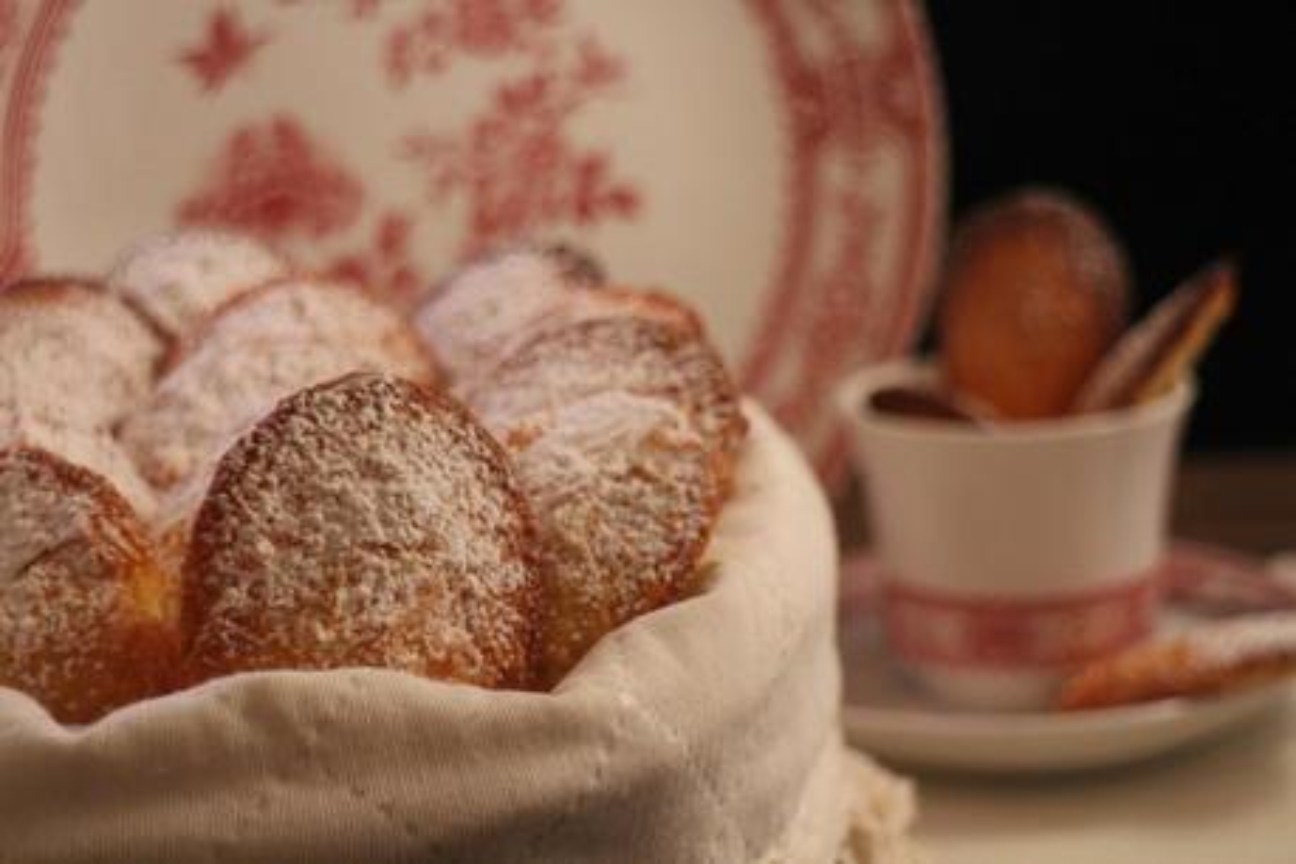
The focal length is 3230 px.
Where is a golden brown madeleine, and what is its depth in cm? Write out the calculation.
Position in the image: (365, 543)
Edges: (193, 537), (537, 549)
Apparent size = sqrt((537 - 193)**2 + (549 - 537)**2) = 344 px
Real size ~ 4.9 cm
Depth = focal length * real size / apparent size = 3230 * 4.9 / 344 = 46.0 cm
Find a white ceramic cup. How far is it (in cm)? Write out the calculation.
Position in the image: (1012, 537)
Edges: (871, 523), (1161, 554)
Apparent size = sqrt((1161 - 871)**2 + (554 - 523)**2) = 292 px
Real size ~ 6.0 cm
Depth = focal length * real size / apparent size = 3230 * 6.0 / 292 = 66.4 cm
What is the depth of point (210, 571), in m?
0.456
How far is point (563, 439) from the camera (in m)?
0.490
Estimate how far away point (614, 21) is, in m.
0.642
